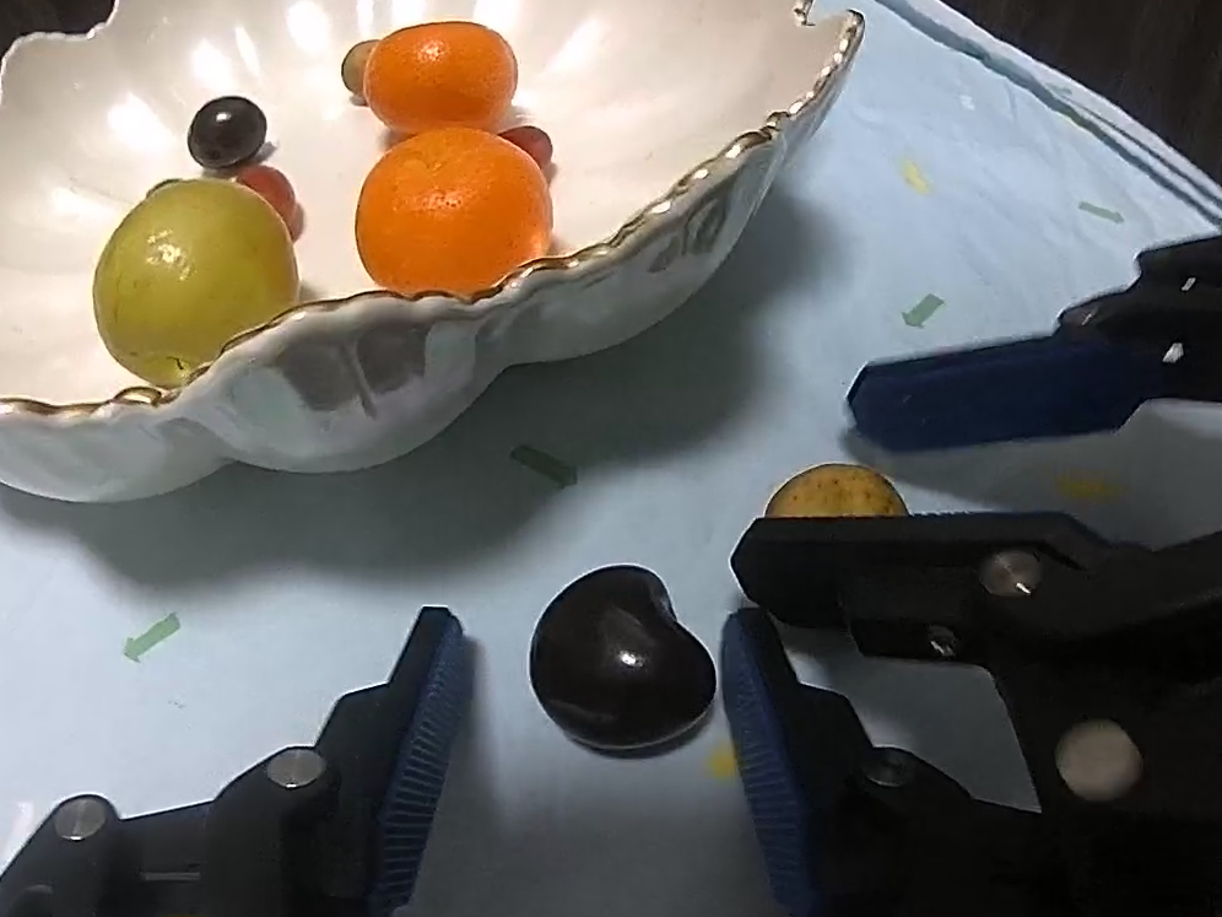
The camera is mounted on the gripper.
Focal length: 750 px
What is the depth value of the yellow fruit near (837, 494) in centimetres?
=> around 12.0 centimetres
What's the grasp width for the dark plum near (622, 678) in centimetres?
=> around 2.5 centimetres
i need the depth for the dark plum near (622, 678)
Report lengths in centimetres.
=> around 10.5 centimetres
